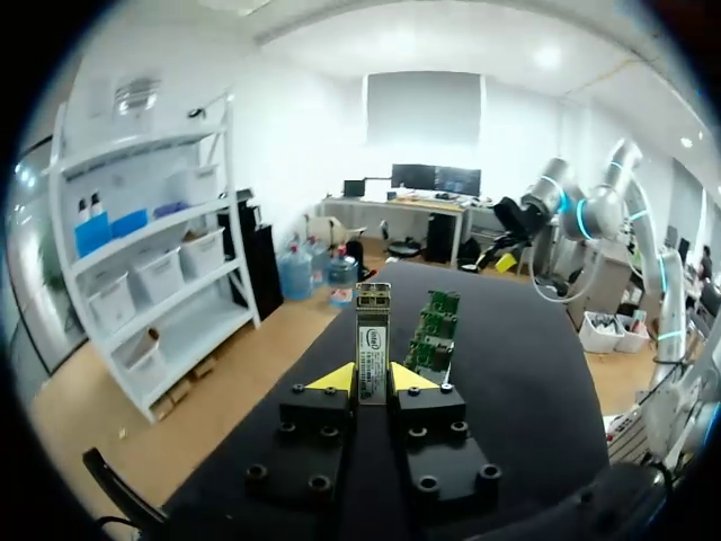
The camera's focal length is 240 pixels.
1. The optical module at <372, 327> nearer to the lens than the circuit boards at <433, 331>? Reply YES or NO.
YES
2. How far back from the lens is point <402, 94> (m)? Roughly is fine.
Approximately 2.51 metres
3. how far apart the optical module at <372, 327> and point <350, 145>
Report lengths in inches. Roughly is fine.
Approximately 142 inches
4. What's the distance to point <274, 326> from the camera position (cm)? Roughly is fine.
Approximately 172 centimetres
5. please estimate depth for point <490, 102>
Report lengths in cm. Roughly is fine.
Approximately 213 centimetres
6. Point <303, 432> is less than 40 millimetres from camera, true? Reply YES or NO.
NO
